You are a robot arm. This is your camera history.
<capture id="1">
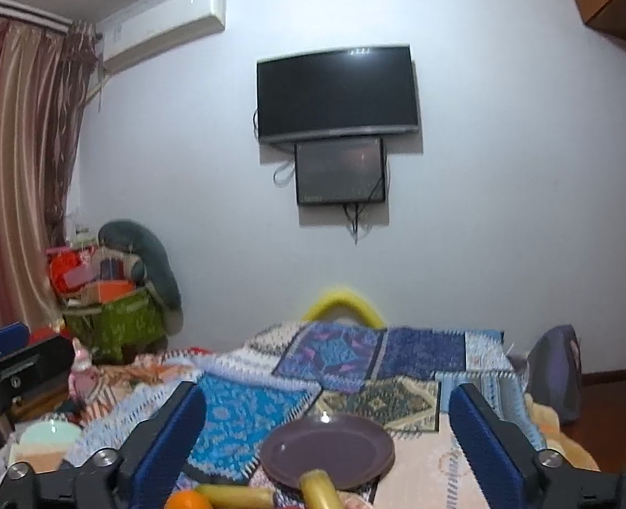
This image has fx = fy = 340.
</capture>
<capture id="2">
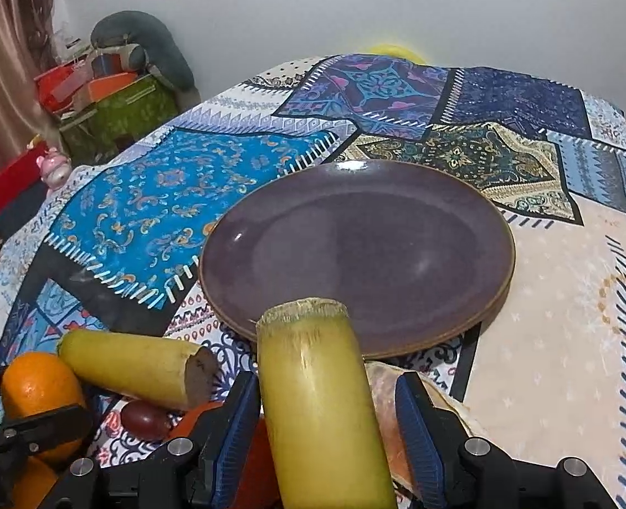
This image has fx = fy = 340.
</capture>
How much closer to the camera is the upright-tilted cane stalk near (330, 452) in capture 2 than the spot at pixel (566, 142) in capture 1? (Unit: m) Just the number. 1.17
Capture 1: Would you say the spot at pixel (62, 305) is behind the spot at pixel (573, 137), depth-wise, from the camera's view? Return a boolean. true
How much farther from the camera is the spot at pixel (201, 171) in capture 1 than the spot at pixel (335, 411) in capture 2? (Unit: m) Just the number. 1.59
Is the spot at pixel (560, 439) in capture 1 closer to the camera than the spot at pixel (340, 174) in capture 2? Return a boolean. false
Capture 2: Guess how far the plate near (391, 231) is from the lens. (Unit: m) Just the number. 0.22
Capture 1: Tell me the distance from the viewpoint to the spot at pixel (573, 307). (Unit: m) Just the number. 1.34
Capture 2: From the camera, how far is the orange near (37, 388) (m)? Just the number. 0.12
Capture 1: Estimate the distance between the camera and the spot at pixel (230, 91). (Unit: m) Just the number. 1.60
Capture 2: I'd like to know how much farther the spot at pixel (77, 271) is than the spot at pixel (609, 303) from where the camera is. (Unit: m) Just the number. 0.10
